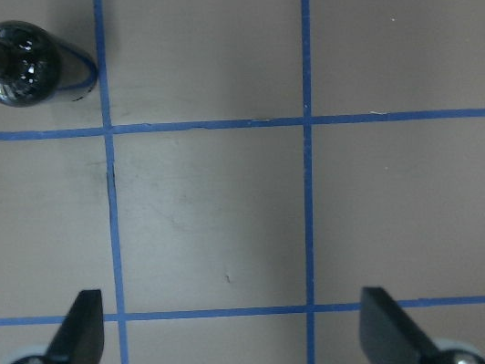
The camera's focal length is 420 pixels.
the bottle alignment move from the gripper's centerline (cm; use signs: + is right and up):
(-15, +10)
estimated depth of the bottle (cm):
32
